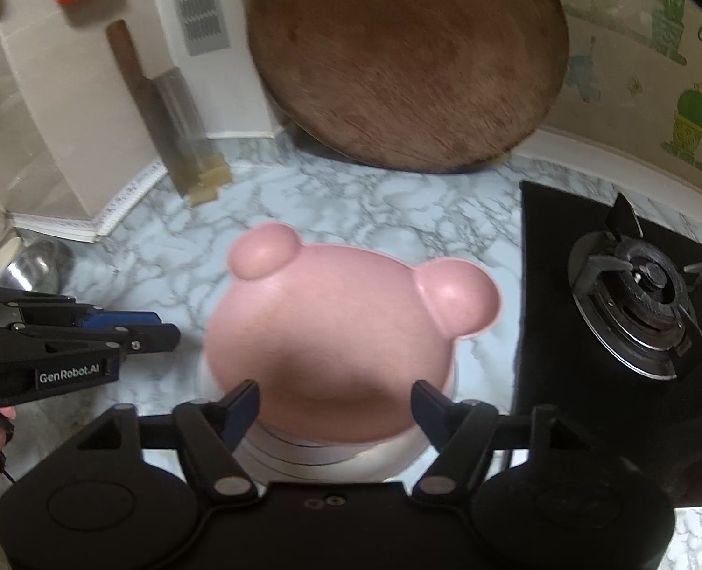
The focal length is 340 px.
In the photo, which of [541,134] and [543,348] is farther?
[541,134]

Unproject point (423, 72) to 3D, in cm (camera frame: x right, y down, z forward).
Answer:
(8.5, -24.4, 34.1)

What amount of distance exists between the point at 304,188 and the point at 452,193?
0.198 meters

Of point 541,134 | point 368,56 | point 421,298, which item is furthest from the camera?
point 541,134

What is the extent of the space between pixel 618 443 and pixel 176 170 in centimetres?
62.7

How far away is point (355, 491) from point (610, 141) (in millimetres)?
603

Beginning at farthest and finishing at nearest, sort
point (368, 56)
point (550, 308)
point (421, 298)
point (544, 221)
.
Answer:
point (544, 221)
point (368, 56)
point (550, 308)
point (421, 298)

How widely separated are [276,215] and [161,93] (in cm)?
25.3

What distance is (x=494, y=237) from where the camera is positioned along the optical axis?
1.229ft

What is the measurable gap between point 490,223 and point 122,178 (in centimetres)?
48.2

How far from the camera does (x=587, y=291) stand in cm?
29.1

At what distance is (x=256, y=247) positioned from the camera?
1.038 feet

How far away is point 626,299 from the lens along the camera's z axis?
0.267 metres

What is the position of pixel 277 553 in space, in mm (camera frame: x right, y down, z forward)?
(-10, 39, 39)

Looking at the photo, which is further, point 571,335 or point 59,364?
point 571,335

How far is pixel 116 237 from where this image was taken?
385 millimetres

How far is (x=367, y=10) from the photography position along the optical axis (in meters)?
0.292

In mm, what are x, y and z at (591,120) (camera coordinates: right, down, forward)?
(371, -258, 396)

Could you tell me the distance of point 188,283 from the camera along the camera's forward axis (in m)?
0.365

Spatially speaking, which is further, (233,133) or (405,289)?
(233,133)

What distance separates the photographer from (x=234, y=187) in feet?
1.580

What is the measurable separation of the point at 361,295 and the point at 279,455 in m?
0.141

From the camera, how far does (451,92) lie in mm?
350
